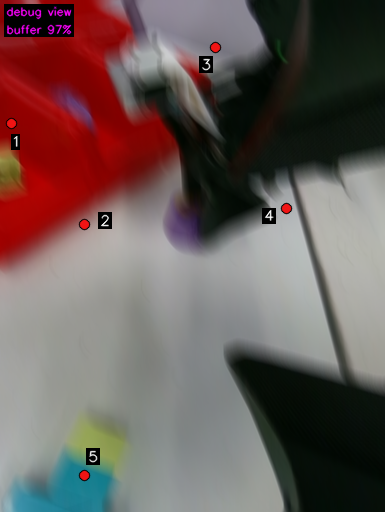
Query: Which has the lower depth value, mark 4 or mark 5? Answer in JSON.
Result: {"result": "mark 5"}
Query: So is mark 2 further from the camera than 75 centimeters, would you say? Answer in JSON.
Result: {"result": false}
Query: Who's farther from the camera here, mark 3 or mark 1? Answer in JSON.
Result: {"result": "mark 3"}
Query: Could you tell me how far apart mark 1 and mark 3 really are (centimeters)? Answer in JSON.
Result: {"result_cm": 55}
